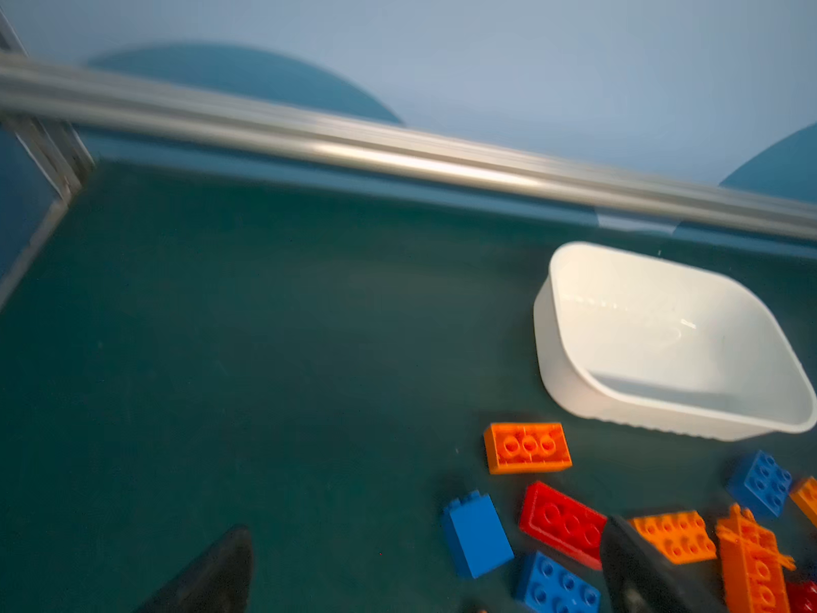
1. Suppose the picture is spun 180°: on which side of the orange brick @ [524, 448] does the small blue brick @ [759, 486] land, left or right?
Left
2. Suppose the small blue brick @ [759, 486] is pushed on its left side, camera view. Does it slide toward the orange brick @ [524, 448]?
No
